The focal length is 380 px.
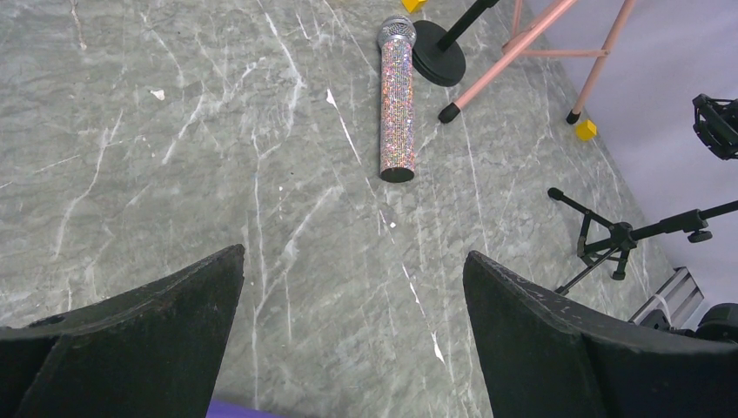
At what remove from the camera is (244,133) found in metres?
0.36

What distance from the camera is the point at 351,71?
46.9 centimetres

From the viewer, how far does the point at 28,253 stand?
25.2cm

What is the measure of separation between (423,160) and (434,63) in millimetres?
162

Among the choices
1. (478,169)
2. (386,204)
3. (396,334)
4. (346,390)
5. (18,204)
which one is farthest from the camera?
(478,169)

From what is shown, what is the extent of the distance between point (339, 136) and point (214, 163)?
5.59 inches

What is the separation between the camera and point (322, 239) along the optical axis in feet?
1.20

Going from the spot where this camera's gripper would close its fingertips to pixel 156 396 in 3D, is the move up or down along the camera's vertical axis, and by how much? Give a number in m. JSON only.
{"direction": "down", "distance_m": 0.027}

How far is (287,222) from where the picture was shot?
1.164 ft

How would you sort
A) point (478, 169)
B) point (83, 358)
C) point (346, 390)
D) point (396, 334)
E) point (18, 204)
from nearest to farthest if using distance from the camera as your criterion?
point (83, 358), point (18, 204), point (346, 390), point (396, 334), point (478, 169)

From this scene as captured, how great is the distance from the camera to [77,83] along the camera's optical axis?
0.31 metres

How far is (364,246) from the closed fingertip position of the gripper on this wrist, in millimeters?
239

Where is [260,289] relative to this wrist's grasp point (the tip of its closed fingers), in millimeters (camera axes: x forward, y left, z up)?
(172, 86, -49)

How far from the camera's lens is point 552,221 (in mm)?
569

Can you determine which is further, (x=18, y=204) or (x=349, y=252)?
(x=349, y=252)

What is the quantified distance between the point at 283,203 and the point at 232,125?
9.0 centimetres

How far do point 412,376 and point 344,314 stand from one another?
0.302 ft

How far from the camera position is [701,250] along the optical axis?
710 millimetres

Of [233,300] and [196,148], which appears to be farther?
[196,148]

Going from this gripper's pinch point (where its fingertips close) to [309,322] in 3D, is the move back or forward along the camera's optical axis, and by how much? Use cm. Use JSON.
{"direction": "forward", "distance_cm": 18.2}

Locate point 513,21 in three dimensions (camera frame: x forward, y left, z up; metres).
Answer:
(0.632, -0.247, 0.322)

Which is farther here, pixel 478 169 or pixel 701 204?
pixel 701 204

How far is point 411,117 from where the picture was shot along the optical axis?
43.8 cm

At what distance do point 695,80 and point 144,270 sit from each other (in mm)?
878

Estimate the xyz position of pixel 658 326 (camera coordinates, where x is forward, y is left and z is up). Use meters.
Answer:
(0.600, -0.469, -0.187)

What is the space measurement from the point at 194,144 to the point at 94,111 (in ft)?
0.26

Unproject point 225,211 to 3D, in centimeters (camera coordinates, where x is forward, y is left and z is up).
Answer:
(33.0, 12.5, 0.0)
